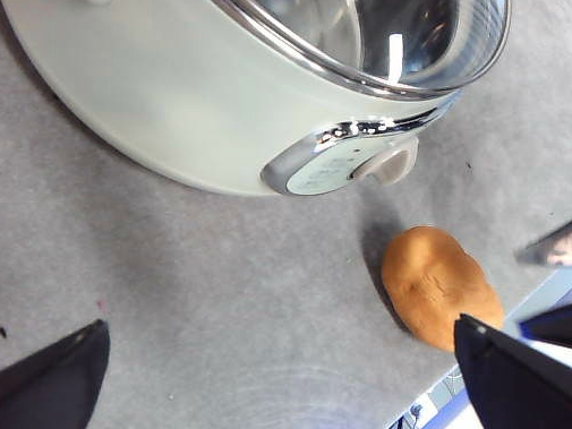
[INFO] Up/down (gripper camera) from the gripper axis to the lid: Up.
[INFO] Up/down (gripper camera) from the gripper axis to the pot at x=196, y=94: Up.
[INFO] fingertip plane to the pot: 3.8 inches.
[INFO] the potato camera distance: 13.2 inches.
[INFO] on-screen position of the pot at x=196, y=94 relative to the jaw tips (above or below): Above.
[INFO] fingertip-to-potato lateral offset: Right 4.1 inches.
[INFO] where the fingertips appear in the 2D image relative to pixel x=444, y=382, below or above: Above.
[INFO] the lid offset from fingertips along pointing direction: 9.8 inches.
